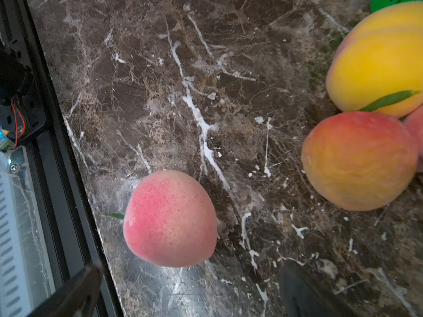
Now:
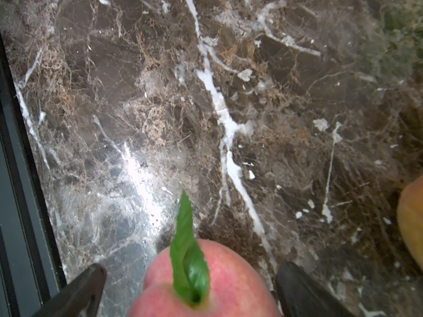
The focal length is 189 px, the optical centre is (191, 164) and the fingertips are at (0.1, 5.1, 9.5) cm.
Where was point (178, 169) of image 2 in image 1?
[173, 157]
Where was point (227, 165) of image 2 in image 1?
[204, 150]
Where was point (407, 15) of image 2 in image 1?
[303, 54]
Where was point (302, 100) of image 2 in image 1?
[247, 107]
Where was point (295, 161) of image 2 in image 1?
[245, 143]
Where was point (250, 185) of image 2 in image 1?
[219, 160]
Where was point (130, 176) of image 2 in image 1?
[142, 165]
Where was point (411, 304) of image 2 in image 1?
[322, 220]
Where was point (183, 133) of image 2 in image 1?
[175, 134]
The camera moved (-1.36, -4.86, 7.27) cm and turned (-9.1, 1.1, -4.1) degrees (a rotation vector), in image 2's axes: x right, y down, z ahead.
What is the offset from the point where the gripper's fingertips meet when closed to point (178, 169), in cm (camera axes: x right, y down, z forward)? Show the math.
Same point in image 1: (173, 157)
Lens distortion: small
Corrected for the turn = (173, 157) rotated by (9.1, -1.1, 4.1) degrees = (171, 125)
Disparity in y = 125 - 169 = -44 px
Pixels from centre = 125 - 164 = -39 px
Depth = (focal length × move down - pixels from centre × move ahead) / disparity = (189 × (-4.86) - (-39) × 7.27) / (-44) = (-918.54 - (-283.53)) / (-44) = -635.01 / (-44) = 14.4 cm
Right of the camera = (x - centre x) × depth / focal length = (178 - 191) × 14.4 / 189 = -1.0 cm
Down from the camera = (y - centre y) × depth / focal length = (169 - 164) × 14.4 / 189 = 0.4 cm
Offset = (right, down, depth) - fingertips = (-1.0, 0.4, 14.4) - (0.1, 5.1, 9.5) = (-1.1, -4.7, 4.9) cm
Would the fingertips close on that exact spot? no
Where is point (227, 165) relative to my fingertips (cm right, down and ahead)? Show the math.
Same point in image 1: (204, 150)
Lens distortion: small
Corrected for the turn = (204, 150) rotated by (9.1, -1.1, 4.1) degrees = (203, 120)
Disparity in y = 120 - 165 = -45 px
Pixels from centre = 120 - 164 = -44 px
Depth = (focal length × move down - pixels from centre × move ahead) / disparity = (189 × (-4.86) - (-44) × 7.27) / (-45) = (-918.54 - (-319.88)) / (-45) = -598.66 / (-45) = 13.3 cm
Right of the camera = (x - centre x) × depth / focal length = (227 - 191) × 13.3 / 189 = 2.5 cm
Down from the camera = (y - centre y) × depth / focal length = (165 - 164) × 13.3 / 189 = 0.1 cm
Offset = (right, down, depth) - fingertips = (2.5, 0.1, 13.3) - (0.1, 5.1, 9.5) = (2.4, -5.0, 3.8) cm
Would the fingertips close on that exact spot? no
